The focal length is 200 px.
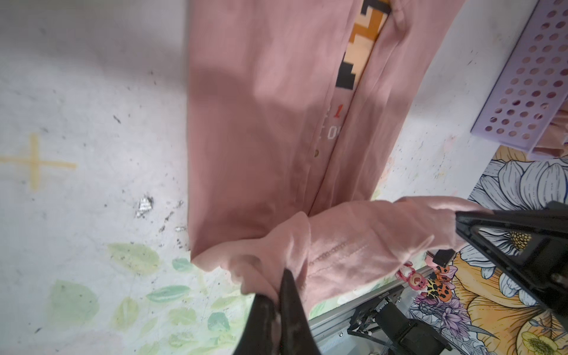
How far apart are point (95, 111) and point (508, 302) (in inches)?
36.43

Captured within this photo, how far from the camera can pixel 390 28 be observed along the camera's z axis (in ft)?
0.603

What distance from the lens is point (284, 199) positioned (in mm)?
199

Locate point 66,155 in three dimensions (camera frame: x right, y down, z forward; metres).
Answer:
(-0.123, -0.008, 0.116)

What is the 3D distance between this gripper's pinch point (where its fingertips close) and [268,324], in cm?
3.0

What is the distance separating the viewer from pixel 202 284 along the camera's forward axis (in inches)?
8.12

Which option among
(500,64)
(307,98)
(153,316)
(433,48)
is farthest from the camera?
(500,64)

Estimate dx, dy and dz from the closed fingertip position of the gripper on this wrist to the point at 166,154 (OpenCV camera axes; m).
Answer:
(-0.077, -0.062, 0.047)

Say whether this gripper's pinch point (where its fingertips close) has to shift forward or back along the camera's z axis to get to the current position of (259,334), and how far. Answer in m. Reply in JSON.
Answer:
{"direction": "back", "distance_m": 0.033}

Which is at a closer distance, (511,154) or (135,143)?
(135,143)

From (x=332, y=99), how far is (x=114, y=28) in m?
0.160

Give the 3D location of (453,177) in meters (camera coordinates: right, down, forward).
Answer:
(0.379, 0.013, 0.427)

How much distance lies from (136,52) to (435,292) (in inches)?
37.37

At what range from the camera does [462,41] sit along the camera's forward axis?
254 millimetres

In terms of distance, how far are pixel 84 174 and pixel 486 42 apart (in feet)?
1.575

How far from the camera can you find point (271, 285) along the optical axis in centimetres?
8.2

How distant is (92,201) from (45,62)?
7.7cm

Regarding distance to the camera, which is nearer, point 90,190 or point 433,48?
point 90,190

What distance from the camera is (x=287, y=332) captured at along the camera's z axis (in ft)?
0.203

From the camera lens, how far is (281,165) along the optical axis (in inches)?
7.11

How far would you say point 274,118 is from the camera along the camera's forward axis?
162 millimetres

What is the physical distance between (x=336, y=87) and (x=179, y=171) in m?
0.152

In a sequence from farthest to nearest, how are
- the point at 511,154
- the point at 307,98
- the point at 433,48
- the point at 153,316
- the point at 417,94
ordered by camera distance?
the point at 511,154, the point at 417,94, the point at 433,48, the point at 153,316, the point at 307,98

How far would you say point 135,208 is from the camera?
0.146 meters

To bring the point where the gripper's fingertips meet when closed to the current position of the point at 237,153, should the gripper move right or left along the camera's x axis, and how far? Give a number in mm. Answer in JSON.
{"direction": "left", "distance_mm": 31}

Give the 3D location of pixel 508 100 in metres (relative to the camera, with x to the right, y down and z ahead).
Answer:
(0.384, -0.108, 0.329)
